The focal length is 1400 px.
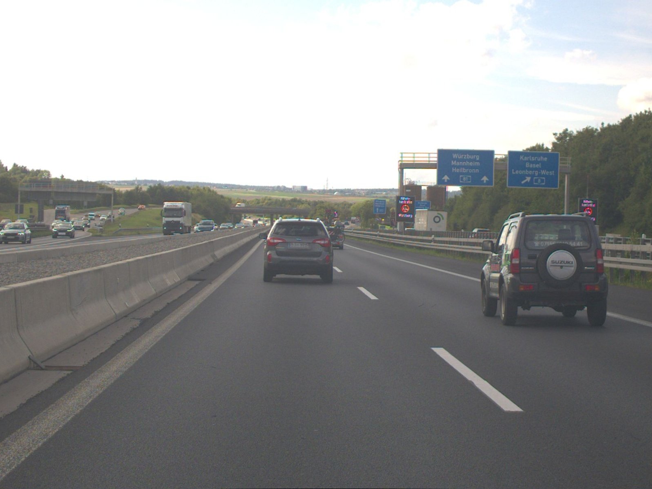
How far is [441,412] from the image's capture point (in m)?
11.3

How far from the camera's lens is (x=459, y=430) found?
10.5 m

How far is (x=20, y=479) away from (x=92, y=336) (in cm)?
954

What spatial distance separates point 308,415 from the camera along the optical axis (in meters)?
11.2

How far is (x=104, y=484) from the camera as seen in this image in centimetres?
838

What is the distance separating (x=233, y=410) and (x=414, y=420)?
1.57 metres

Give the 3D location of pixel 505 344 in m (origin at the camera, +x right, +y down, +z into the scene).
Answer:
(2.36, 1.31, 18.37)

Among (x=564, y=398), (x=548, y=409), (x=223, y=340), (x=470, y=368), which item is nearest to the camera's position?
(x=548, y=409)

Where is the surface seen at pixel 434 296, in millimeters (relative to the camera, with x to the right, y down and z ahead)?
(2401, 1144, 31047)

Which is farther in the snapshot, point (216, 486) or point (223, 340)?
point (223, 340)

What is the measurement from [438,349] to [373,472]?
889 centimetres

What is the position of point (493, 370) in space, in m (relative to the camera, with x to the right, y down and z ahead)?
(1.81, 1.35, 15.07)

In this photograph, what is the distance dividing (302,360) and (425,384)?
2784 mm

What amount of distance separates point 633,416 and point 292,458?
3.50m

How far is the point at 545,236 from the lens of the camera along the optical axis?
2008cm

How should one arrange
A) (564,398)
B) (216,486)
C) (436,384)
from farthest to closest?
(436,384) → (564,398) → (216,486)

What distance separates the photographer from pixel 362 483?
27.4 feet

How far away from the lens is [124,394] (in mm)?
12474

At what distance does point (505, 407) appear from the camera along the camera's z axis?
11.8 metres

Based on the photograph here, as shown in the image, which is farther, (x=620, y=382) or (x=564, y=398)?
(x=620, y=382)

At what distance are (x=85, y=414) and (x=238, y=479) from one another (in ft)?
10.2

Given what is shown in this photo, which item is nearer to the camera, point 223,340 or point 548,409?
point 548,409

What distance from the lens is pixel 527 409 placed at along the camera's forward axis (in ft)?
38.9
